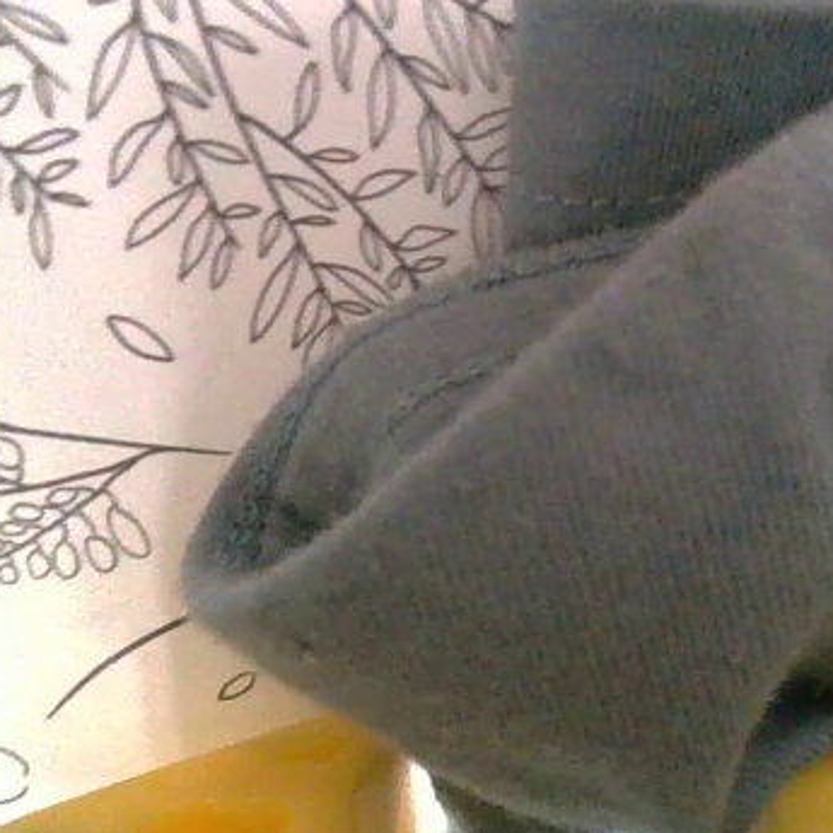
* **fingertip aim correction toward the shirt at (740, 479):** 13 millimeters right, 32 millimeters up
